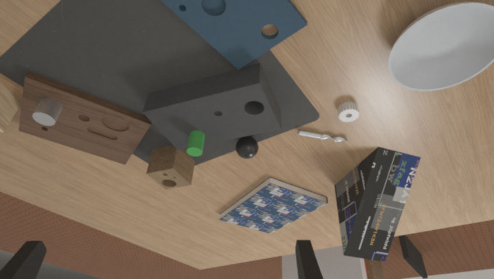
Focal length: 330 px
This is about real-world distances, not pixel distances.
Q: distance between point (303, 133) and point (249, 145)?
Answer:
93 millimetres
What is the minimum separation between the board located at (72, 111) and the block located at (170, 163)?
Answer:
30 millimetres
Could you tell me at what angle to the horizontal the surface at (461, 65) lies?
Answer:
47 deg
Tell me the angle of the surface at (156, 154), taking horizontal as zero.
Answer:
90 deg
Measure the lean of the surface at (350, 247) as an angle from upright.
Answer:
46 deg
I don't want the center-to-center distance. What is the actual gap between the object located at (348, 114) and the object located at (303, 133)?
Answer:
49 millimetres
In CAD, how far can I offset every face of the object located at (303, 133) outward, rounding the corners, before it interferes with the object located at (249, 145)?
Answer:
70 millimetres
